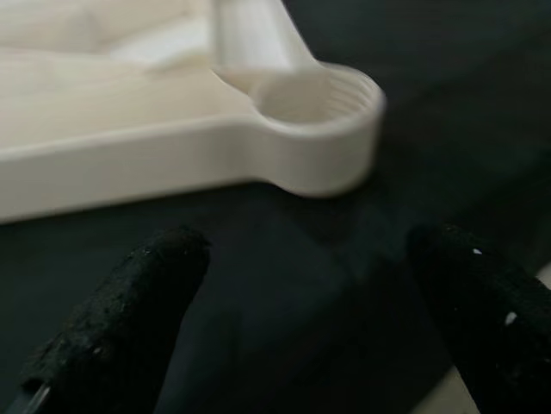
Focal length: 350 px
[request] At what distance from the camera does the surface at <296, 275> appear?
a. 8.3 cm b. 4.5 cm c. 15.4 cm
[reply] c. 15.4 cm
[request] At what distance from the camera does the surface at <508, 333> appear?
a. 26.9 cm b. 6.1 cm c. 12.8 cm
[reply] b. 6.1 cm
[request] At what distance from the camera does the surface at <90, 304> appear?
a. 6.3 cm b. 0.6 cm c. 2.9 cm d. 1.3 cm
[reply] a. 6.3 cm
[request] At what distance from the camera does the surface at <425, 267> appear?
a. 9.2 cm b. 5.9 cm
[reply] a. 9.2 cm
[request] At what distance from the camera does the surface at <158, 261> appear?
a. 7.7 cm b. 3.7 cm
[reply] a. 7.7 cm
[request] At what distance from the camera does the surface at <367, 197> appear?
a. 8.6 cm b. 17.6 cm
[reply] b. 17.6 cm
